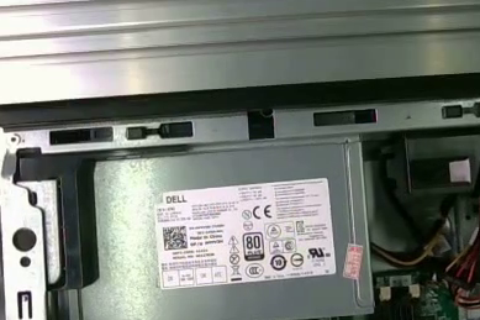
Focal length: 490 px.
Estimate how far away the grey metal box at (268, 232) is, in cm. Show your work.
True size ≈ 11.8 cm
Endpoints: (97, 245), (366, 225)
Size in pixels = √((366 - 97)² + (245 - 225)²) = 270 px
Depth = focal length × true size / size in pixels = 490 × 11.8 / 270 = 21.4 cm
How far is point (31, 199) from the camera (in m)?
0.200
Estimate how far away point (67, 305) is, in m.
0.211
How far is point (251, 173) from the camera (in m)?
0.216
